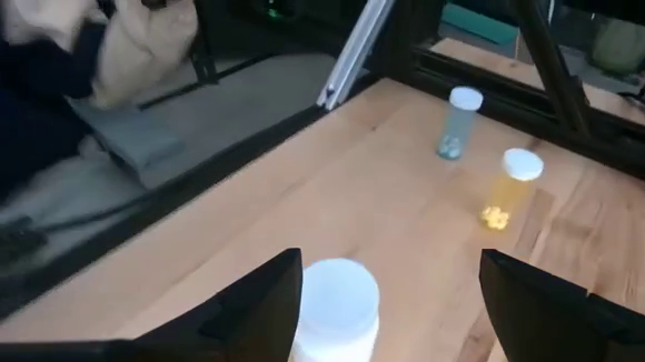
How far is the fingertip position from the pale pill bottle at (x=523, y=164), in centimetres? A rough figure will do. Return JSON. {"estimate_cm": 17}
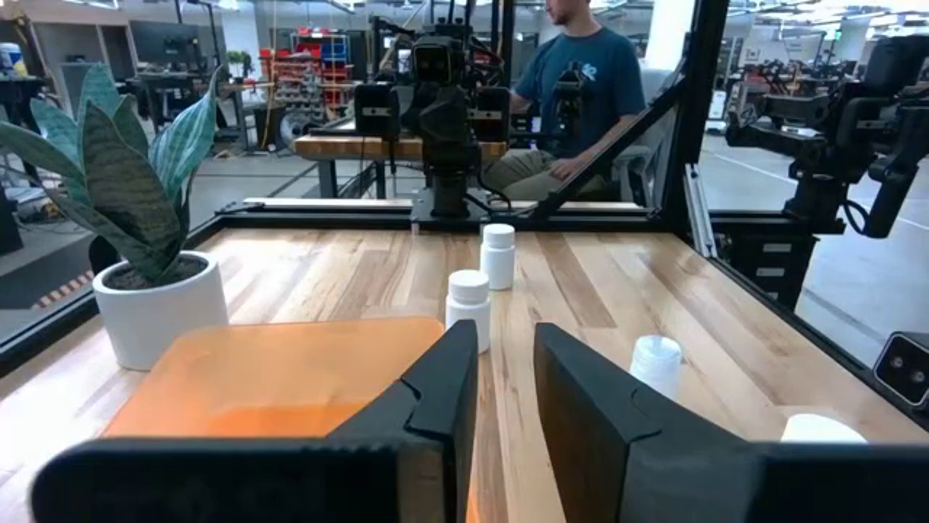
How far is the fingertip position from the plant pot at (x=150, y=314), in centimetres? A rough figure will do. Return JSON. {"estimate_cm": 38}
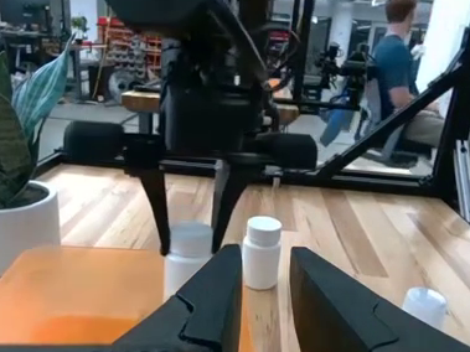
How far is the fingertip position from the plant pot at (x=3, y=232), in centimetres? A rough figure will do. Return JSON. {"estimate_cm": 37}
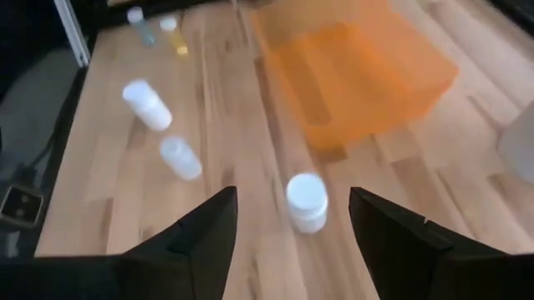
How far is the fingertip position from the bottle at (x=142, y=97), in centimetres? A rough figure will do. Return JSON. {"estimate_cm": 32}
